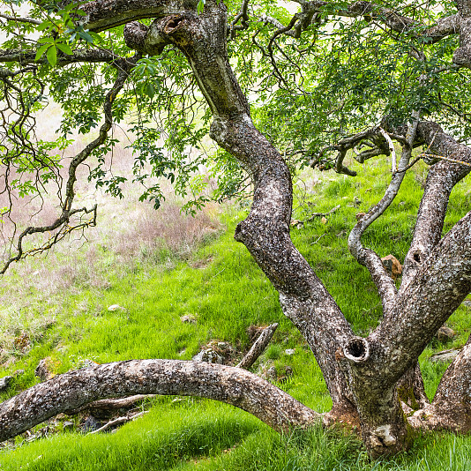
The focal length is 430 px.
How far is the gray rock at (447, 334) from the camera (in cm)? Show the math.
Edges: (437, 330), (452, 339)
Real span: about 25.8 cm
Span in the image = sqrt((452 - 437)^2 + (339 - 330)^2) = 17 px
Depth = focal length * real span / span in the image = 430 * 25.8 / 17 = 652.6 cm
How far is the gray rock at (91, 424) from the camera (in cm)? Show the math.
Edges: (80, 431), (100, 420)
Real span: about 33.2 cm
Span in the image = sqrt((100 - 80)^2 + (431 - 420)^2) = 23 px
Depth = focal length * real span / span in the image = 430 * 33.2 / 23 = 620.7 cm
